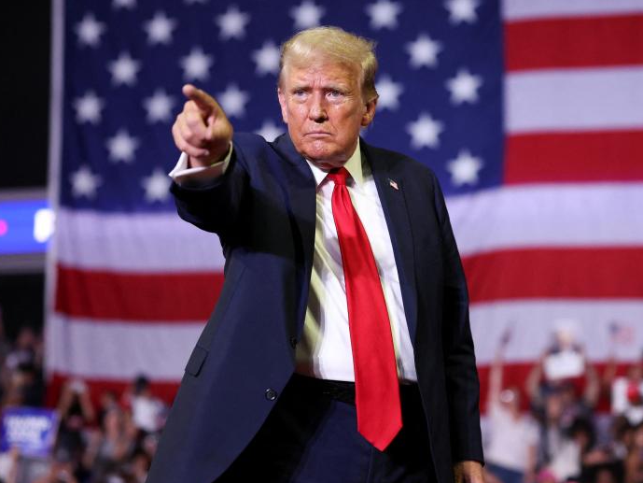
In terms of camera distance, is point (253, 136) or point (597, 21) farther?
point (597, 21)

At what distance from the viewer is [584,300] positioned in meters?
8.89

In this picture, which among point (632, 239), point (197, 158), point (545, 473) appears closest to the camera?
point (197, 158)

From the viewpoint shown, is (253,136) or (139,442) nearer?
(253,136)

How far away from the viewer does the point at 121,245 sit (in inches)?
391

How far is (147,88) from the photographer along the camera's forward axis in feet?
33.0

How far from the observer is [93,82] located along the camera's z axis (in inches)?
398

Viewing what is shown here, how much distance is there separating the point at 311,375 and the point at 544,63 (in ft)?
24.9

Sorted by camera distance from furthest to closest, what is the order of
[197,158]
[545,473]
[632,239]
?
1. [632,239]
2. [545,473]
3. [197,158]

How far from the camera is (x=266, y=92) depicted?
980 cm

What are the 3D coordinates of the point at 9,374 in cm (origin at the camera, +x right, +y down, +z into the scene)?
(-266, 113, 1032)

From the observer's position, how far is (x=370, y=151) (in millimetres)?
2209

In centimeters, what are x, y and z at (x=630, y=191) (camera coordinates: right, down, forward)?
(234, -37, 897)

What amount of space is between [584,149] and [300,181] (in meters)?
7.36

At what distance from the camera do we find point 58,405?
31.7 ft

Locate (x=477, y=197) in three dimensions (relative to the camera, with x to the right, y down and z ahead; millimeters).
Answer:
(1208, -340, 9228)

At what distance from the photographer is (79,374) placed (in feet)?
31.9

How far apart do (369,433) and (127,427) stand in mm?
6716

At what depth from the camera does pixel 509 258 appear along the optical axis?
8984 millimetres

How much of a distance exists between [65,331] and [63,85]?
6.81 feet

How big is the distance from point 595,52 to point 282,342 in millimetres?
7711

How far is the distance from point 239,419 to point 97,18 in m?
8.68

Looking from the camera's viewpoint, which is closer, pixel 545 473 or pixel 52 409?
pixel 545 473
